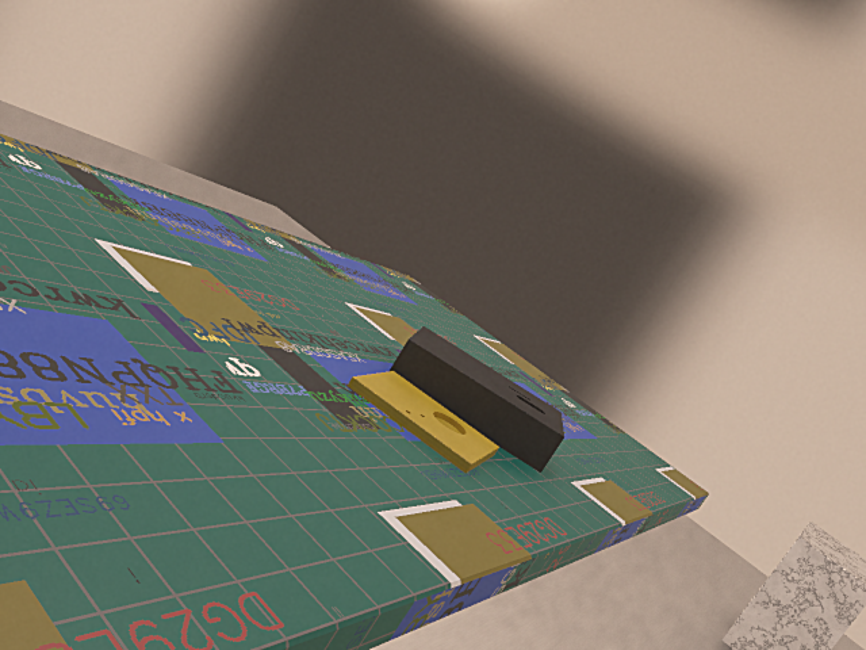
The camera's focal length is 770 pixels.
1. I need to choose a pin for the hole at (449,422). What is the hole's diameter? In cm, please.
3
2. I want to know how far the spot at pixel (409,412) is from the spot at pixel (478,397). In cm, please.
10
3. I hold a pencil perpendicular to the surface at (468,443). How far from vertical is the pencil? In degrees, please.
0
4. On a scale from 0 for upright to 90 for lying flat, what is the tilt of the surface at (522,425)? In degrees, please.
0
